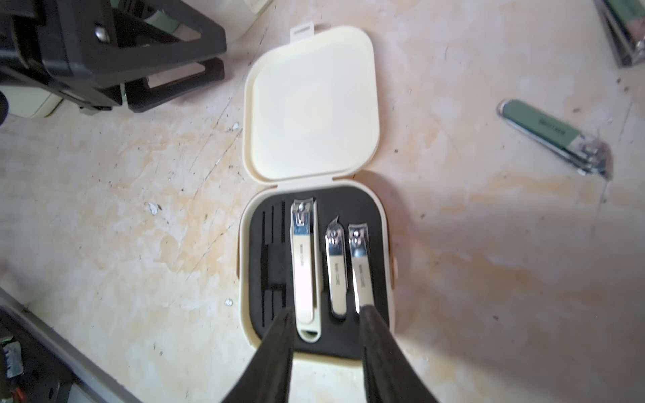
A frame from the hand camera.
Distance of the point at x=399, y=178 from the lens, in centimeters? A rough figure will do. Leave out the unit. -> 16
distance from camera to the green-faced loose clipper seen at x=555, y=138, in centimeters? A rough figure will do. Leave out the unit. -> 12
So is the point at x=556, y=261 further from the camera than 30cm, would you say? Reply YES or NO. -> NO
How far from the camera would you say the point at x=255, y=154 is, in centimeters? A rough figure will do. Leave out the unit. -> 20
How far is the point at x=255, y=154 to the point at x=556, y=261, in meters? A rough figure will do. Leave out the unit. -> 0.21
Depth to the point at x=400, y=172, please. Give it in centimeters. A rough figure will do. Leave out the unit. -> 16
